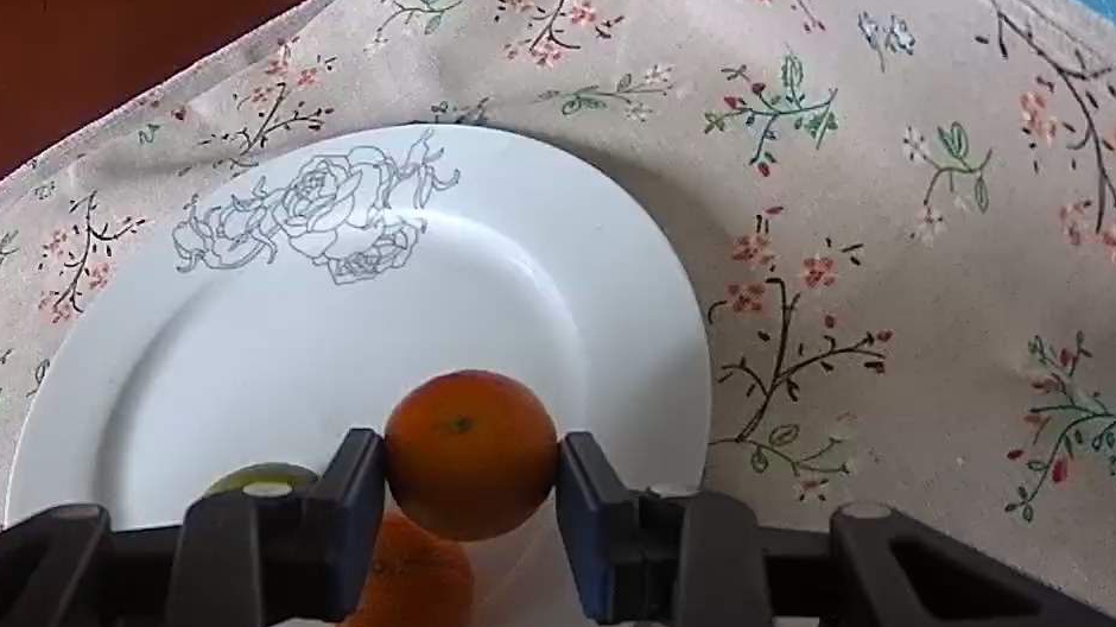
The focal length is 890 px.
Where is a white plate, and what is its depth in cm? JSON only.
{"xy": [361, 267], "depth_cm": 26.3}
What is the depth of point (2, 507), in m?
0.255
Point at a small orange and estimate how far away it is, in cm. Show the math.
Position in the image: (467, 444)
Opposite edges: (471, 371), (471, 542)
Size in the image = 542 - 371 = 171 px
Real size ≈ 2.8 cm
Distance = focal length * real size / size in the image = 890 * 2.8 / 171 = 14.6 cm
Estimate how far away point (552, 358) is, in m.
0.220
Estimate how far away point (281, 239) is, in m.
0.278
